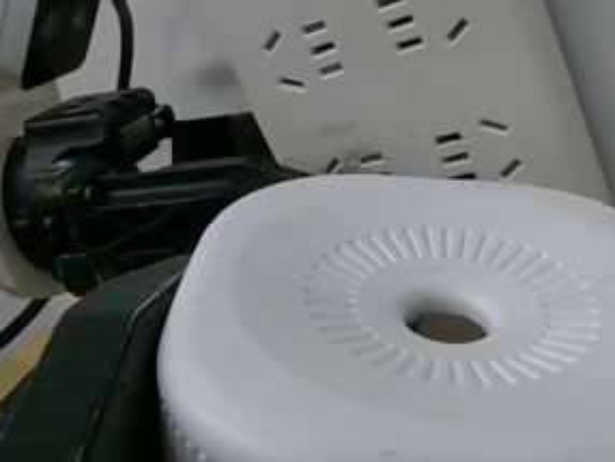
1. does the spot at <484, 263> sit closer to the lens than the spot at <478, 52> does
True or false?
true
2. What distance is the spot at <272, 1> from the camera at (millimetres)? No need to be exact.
258 millimeters
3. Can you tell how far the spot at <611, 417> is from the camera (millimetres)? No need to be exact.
67 millimeters
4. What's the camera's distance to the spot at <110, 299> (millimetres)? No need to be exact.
84 millimeters
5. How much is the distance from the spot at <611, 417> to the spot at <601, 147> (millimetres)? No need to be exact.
204 millimeters
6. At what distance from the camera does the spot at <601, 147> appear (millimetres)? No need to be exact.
255 millimeters
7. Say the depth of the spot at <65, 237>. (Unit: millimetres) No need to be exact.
253 millimeters
